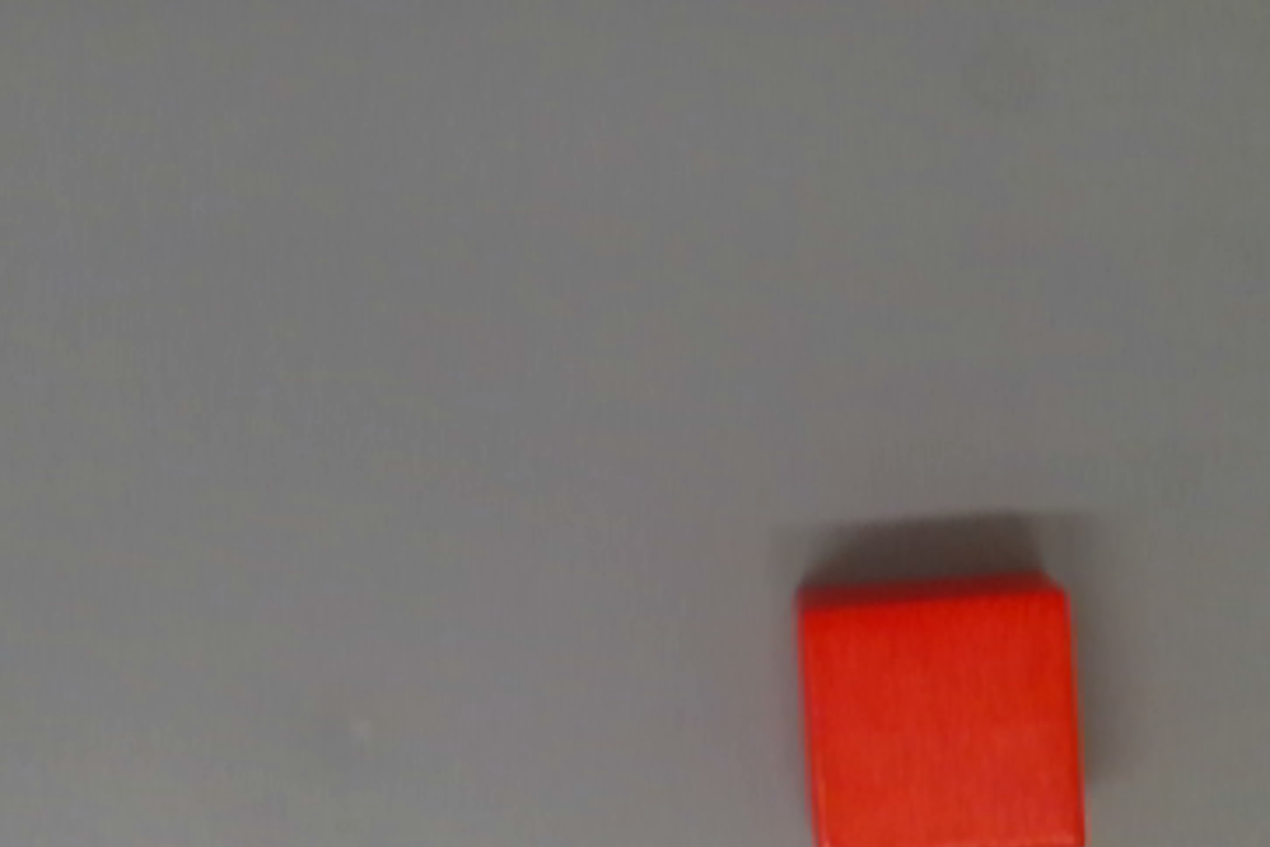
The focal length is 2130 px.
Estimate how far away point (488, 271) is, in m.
0.374
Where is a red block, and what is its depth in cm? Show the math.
Pixel: (942, 698)
Edges: (809, 728), (1075, 712)
Apparent span = sqrt((1075 - 809)^2 + (728 - 712)^2) = 266 px
True span ≈ 4.5 cm
Distance = focal length * true span / apparent span = 2130 * 4.5 / 266 = 36.0 cm
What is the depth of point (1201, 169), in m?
0.369
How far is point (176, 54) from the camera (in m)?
0.373
